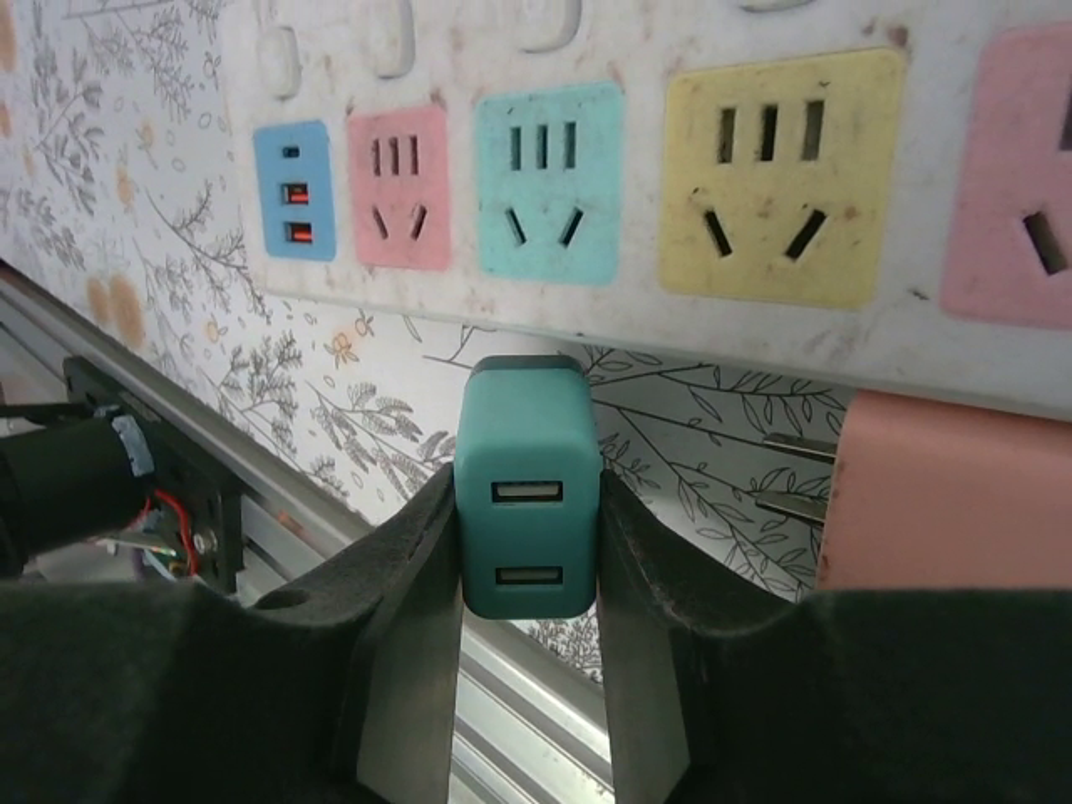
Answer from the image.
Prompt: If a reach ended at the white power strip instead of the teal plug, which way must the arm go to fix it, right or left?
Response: left

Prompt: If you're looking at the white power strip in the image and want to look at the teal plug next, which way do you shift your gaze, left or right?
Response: left

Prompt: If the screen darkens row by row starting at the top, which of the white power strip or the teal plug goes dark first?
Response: the white power strip

